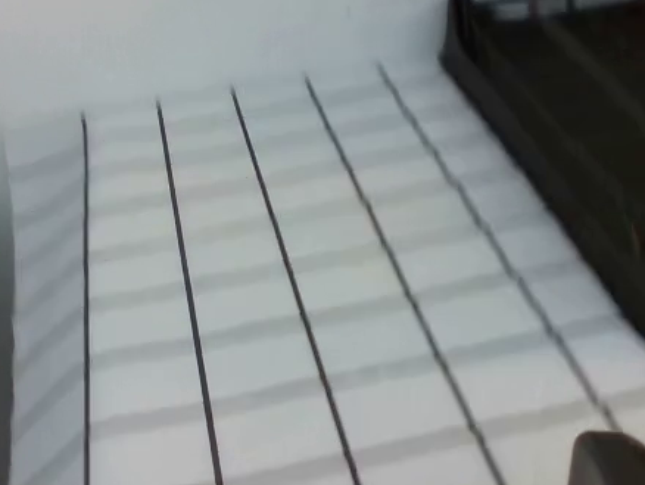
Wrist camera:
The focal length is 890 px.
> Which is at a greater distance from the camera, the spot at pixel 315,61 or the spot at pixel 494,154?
the spot at pixel 315,61
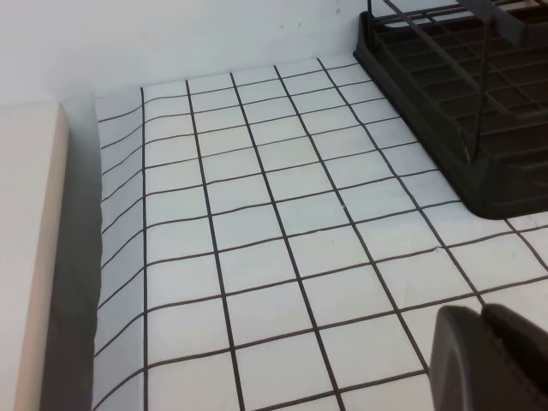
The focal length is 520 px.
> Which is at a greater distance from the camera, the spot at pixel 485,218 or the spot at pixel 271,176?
the spot at pixel 271,176
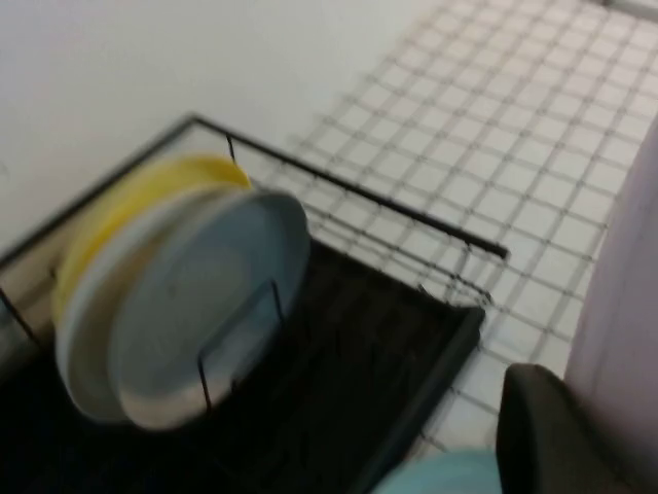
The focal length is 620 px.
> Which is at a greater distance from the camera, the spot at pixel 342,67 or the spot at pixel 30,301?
the spot at pixel 342,67
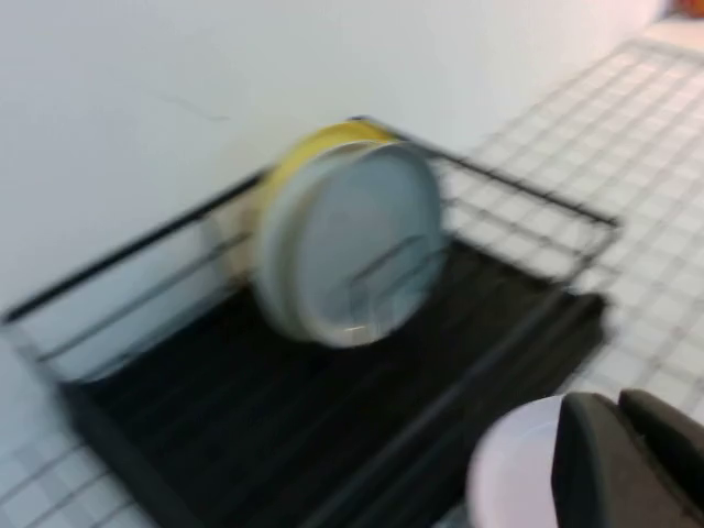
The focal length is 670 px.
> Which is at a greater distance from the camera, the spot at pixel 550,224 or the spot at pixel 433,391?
the spot at pixel 550,224
